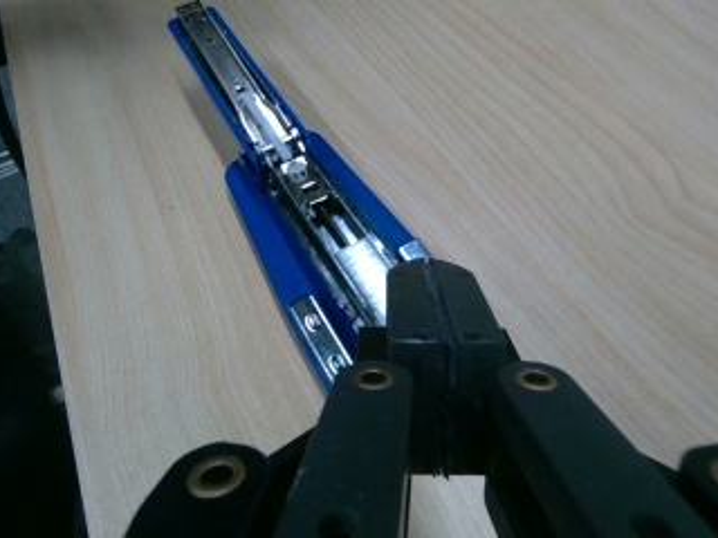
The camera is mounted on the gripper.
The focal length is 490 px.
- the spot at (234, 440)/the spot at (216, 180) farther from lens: The spot at (216, 180).
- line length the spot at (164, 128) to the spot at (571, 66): 0.213 metres.
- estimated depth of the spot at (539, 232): 0.193 metres.
